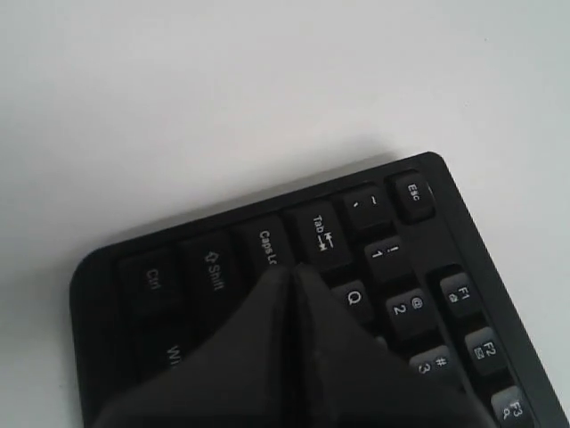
Prompt: Tell me the distance from the viewpoint to the spot at (x=566, y=148).
Response: roughly 20.3 centimetres

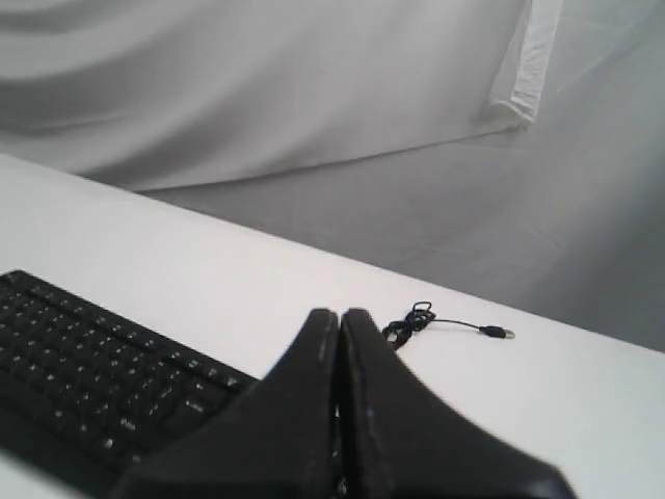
Prompt: Tell me the distance from the viewpoint to the spot at (x=192, y=337).
Response: roughly 49.9 centimetres

